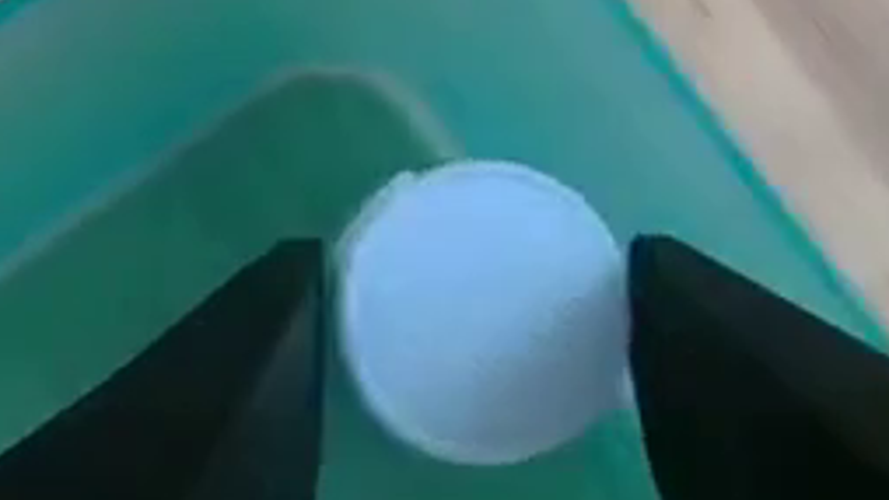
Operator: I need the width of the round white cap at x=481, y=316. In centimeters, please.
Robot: 2.5 cm.
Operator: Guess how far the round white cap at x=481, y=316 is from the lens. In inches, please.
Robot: 3.7 in.
